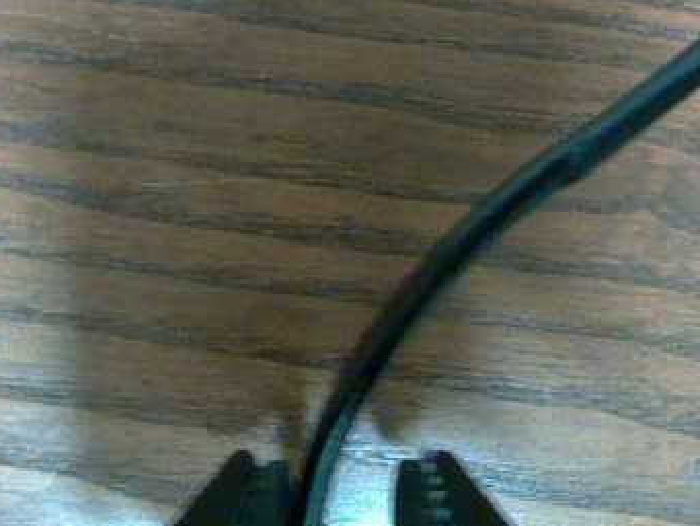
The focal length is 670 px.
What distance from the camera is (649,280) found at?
109 millimetres

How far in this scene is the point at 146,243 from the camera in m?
0.103

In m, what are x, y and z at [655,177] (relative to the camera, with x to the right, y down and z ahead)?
(0.049, -0.014, 0.106)

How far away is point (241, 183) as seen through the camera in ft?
0.338

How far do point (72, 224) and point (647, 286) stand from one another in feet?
0.302

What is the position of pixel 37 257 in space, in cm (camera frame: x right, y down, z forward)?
(-4.8, -0.1, 10.3)

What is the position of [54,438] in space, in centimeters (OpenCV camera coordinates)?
(-4.8, 2.8, 10.7)

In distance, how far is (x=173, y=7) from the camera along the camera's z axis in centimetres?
9.9

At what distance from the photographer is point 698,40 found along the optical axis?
0.340ft

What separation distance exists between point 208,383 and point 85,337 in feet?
0.068

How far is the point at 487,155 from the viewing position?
104mm

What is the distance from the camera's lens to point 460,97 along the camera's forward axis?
0.103m

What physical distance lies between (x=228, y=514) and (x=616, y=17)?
0.296 ft

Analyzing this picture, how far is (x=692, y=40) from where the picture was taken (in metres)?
0.104

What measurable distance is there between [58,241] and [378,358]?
0.053 meters

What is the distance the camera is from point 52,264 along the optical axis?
103 mm

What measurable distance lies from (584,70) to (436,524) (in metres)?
0.070
